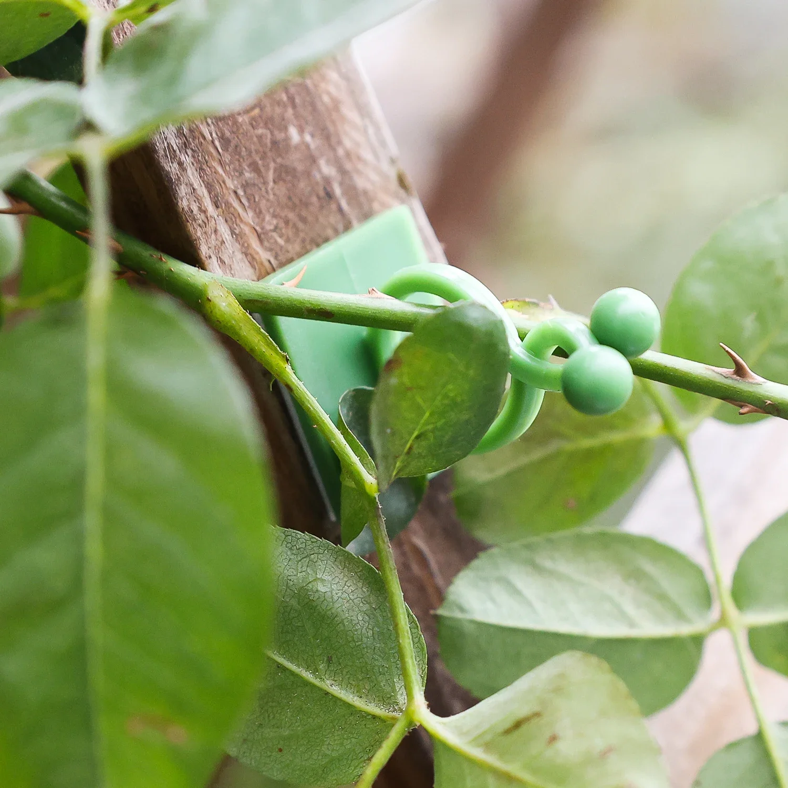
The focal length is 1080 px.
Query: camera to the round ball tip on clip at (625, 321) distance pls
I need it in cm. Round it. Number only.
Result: 8
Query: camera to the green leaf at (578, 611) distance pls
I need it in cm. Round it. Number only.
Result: 11
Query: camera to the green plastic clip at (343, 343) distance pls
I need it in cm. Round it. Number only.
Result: 11
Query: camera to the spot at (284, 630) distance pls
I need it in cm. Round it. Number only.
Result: 9
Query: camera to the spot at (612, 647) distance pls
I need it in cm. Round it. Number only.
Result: 11
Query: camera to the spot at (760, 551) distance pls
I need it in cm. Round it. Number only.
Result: 11
